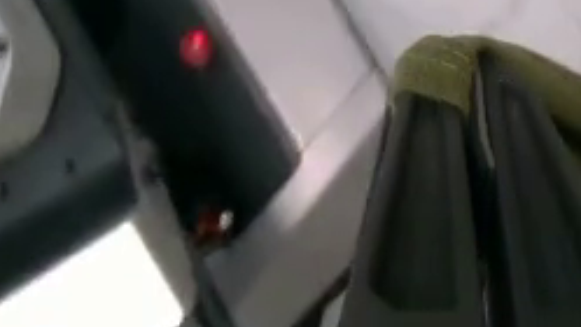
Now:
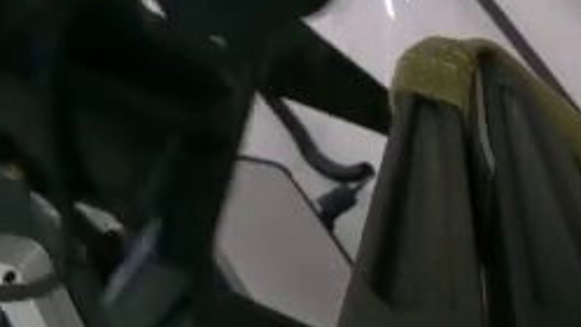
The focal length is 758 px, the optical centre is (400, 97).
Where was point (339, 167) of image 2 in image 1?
out of view
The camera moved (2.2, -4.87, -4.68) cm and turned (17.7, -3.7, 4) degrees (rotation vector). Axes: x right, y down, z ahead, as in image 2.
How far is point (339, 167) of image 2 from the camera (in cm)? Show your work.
Same point in image 1: out of view, so can't triangulate
Depth by eye: about 101.6 cm
